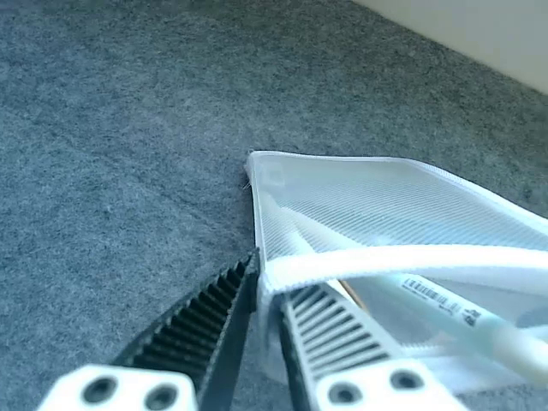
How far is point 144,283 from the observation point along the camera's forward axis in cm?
25.6

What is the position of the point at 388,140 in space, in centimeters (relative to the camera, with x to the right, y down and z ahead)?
(10.7, -5.9, 35.8)

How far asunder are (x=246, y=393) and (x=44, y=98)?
270 mm

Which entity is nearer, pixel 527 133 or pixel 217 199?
pixel 217 199

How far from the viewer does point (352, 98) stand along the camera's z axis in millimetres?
375

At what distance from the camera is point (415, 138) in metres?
0.366

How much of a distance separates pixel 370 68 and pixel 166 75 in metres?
0.204

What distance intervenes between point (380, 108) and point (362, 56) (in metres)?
0.070

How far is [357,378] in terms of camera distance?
0.248ft

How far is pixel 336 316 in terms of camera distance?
101 mm

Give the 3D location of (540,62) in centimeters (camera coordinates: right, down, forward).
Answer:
(27.9, -14.8, 40.2)

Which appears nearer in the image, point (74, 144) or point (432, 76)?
point (74, 144)

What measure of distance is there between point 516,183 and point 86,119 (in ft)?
1.250

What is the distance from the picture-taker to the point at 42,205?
0.883ft

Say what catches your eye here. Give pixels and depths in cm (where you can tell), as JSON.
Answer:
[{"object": "white pen", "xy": [445, 300]}, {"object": "pouch", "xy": [385, 206], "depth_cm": 29.5}]

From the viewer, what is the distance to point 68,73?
325 mm

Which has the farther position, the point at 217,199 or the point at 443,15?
the point at 443,15

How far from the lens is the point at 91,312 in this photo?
0.794ft
